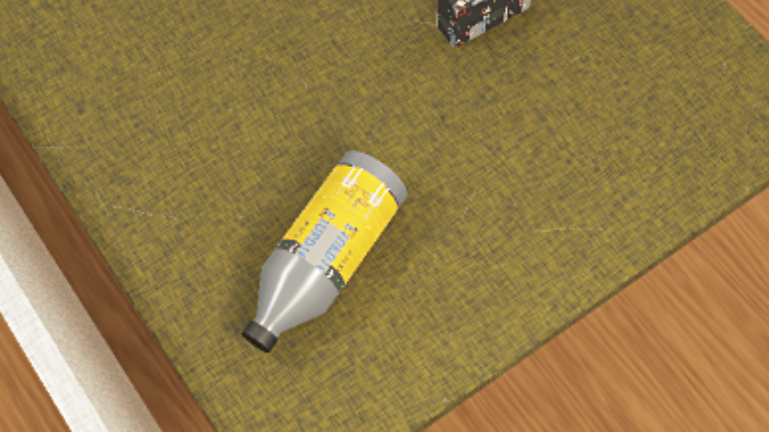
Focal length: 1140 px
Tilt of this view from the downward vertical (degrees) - 24°
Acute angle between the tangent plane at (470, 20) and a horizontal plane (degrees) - 90°
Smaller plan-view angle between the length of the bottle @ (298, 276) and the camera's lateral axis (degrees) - 57°
